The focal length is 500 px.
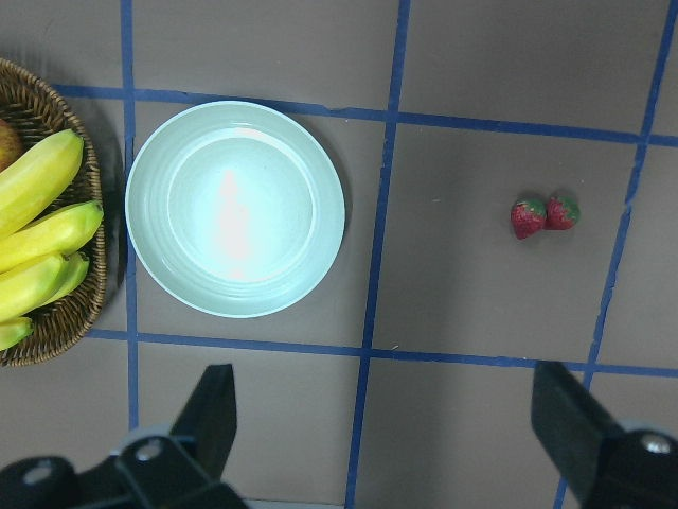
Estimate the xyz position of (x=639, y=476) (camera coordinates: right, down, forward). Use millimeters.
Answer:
(53, 40, 89)

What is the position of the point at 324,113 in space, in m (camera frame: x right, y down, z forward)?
(-0.021, -0.127, 0.452)

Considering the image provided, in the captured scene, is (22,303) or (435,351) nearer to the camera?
(22,303)

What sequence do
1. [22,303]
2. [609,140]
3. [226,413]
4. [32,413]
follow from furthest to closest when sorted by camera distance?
[32,413] → [609,140] → [22,303] → [226,413]

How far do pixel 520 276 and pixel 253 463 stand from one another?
0.350 metres

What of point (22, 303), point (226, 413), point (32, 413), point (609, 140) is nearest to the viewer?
point (226, 413)

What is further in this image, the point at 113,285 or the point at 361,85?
the point at 113,285

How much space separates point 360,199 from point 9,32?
1.123ft

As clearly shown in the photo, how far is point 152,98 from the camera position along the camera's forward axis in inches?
17.55

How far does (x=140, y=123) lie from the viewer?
451 mm

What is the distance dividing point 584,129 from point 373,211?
210 millimetres

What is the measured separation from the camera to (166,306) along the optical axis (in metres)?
0.496

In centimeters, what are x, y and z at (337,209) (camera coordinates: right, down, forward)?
(-0.9, -4.0, 45.4)

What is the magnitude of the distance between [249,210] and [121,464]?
0.383 meters

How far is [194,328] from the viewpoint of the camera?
0.502 m

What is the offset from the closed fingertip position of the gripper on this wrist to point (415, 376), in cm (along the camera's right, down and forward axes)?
(6.0, 9.2, 36.2)

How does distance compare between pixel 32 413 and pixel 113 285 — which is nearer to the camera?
pixel 113 285

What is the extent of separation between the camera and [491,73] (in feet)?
1.464

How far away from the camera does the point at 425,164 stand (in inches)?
18.34

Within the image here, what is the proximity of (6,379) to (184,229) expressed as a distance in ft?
0.843

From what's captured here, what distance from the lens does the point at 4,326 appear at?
1.429ft

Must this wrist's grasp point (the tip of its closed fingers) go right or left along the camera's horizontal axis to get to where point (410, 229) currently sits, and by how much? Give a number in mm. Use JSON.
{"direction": "right", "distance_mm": 50}

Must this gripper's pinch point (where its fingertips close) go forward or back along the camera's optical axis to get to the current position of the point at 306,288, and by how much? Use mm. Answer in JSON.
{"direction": "forward", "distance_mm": 309}

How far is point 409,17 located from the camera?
0.433m

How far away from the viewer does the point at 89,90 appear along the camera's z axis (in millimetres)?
443

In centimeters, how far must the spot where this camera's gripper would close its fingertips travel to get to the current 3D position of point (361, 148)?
33.0

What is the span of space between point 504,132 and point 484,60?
0.217 feet
